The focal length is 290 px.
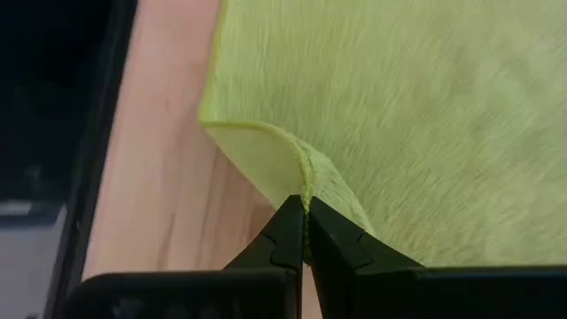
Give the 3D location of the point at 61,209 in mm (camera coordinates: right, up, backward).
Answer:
(-137, -31, -178)

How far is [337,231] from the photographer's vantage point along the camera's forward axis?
7.6cm

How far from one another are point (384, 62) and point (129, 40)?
0.524 feet

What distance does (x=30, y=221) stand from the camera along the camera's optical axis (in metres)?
0.18

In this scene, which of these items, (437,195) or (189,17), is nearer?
(437,195)

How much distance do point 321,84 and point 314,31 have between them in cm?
3.2

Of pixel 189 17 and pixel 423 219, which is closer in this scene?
pixel 423 219

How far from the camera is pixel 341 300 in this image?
68 millimetres

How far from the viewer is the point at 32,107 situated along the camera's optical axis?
0.19 m

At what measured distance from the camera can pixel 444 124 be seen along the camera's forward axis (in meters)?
0.15

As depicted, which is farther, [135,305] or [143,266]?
[143,266]

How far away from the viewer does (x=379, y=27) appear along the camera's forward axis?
16.0 cm

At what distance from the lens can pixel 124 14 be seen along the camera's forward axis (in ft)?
0.62

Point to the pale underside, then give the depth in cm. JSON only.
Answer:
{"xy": [257, 151], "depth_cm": 14.8}

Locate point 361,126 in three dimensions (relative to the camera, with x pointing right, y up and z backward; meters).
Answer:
(0.042, 0.017, -0.153)

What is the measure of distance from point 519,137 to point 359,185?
8.4 centimetres

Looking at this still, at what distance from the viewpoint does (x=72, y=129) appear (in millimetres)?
184

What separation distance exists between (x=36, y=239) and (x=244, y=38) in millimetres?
178
